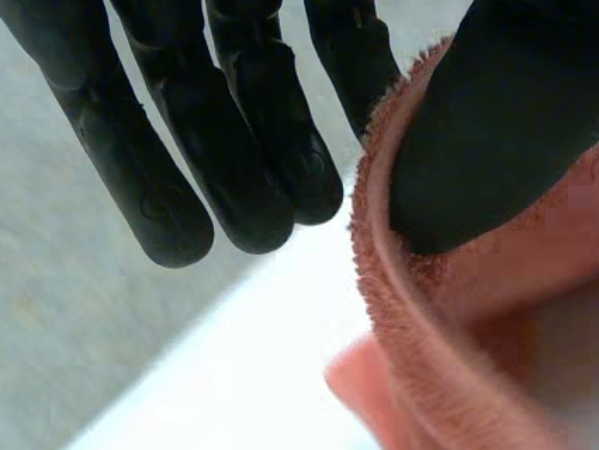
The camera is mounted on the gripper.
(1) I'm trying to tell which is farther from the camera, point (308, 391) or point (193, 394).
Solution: point (193, 394)
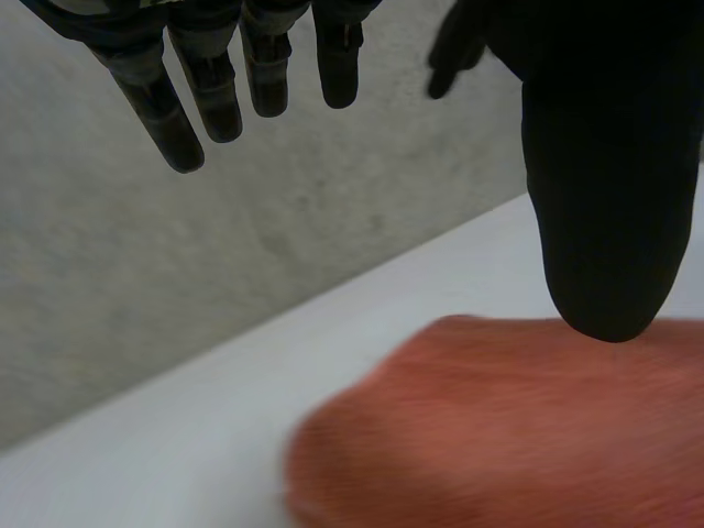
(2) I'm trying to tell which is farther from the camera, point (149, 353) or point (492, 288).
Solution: point (149, 353)
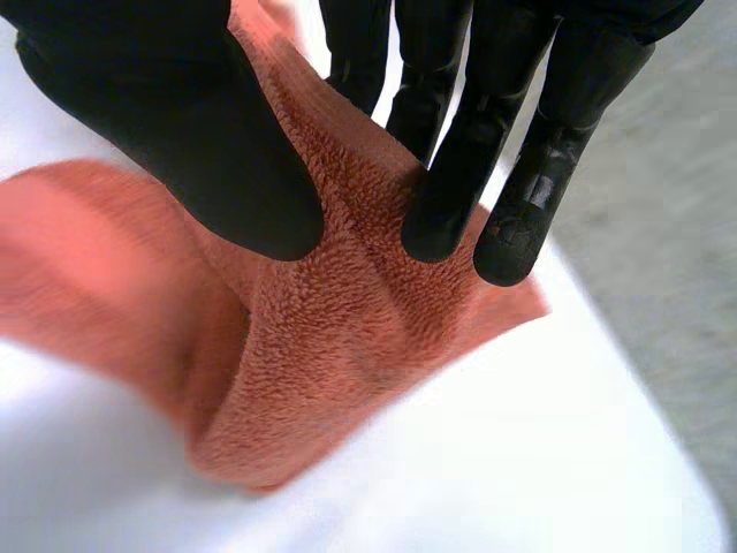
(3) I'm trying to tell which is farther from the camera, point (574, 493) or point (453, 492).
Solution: point (574, 493)
